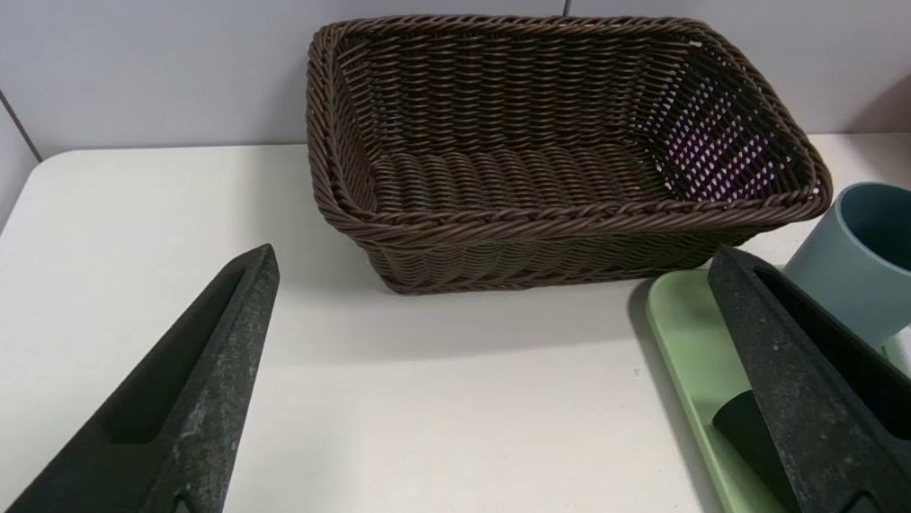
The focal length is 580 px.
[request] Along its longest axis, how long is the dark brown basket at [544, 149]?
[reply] 11.7 inches.
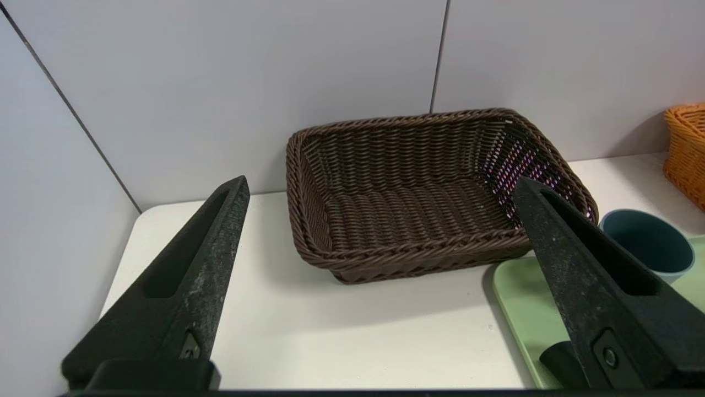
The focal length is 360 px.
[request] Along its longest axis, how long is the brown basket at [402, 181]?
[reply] 11.7 inches.
